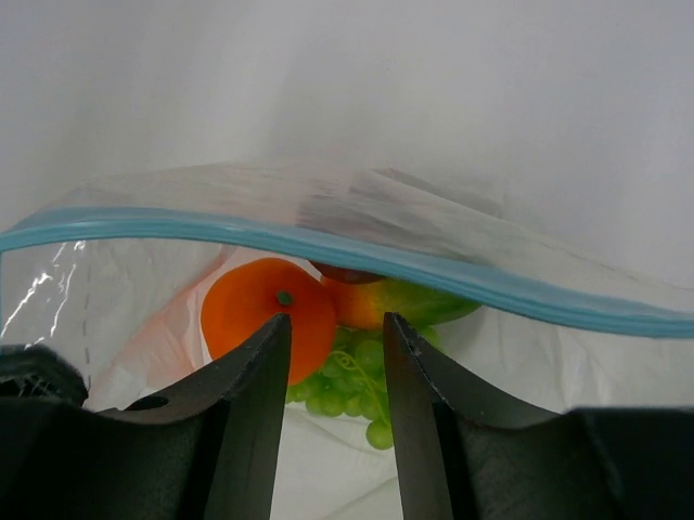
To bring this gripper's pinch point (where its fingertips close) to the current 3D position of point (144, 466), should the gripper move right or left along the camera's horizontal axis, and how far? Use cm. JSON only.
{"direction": "left", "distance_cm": 1.8}

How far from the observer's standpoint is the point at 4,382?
0.240 feet

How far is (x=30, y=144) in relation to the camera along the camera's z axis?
400mm

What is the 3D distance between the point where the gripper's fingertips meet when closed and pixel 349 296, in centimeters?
9.6

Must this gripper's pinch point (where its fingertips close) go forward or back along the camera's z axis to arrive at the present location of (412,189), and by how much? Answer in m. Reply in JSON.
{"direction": "forward", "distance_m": 0.151}

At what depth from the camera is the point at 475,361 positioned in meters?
0.284

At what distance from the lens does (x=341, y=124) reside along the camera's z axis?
321mm

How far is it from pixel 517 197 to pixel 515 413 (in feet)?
0.801

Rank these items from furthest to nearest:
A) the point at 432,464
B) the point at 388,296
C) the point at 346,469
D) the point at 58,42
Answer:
the point at 58,42, the point at 346,469, the point at 388,296, the point at 432,464

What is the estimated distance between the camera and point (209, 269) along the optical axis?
299 mm

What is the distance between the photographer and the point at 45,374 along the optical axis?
7.7 cm

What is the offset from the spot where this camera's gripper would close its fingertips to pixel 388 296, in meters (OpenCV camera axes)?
(0.027, -0.002, 0.093)

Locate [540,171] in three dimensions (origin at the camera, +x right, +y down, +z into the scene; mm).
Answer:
(129, -61, 282)

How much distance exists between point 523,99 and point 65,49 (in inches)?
16.31

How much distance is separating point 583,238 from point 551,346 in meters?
0.072

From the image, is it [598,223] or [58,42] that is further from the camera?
[58,42]

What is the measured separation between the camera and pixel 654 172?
0.868 ft

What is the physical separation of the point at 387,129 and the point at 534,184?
0.359 ft

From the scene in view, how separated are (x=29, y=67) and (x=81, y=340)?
0.919 feet

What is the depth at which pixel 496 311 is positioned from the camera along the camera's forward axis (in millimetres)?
283

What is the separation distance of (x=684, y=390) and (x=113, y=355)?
389 mm

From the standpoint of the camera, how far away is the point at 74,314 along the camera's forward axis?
0.341m

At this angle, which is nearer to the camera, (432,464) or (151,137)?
(432,464)

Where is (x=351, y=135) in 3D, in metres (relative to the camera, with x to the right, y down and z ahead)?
(0.004, -0.096, 0.318)

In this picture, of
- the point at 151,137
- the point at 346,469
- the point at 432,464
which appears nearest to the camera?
the point at 432,464

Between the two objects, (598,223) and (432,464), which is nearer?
(432,464)

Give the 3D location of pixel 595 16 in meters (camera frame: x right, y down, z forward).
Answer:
(0.167, -0.165, 0.281)
